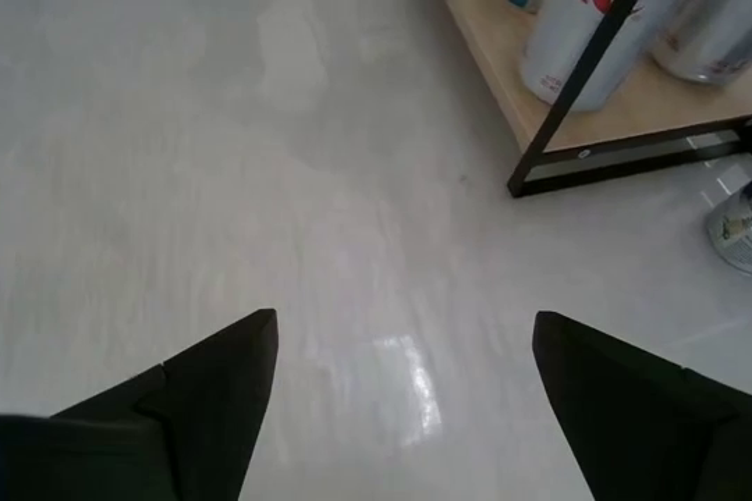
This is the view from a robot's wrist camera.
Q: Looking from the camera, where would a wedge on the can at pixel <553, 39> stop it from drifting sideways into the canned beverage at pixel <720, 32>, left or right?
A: right
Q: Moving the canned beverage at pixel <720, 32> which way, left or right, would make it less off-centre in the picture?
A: left
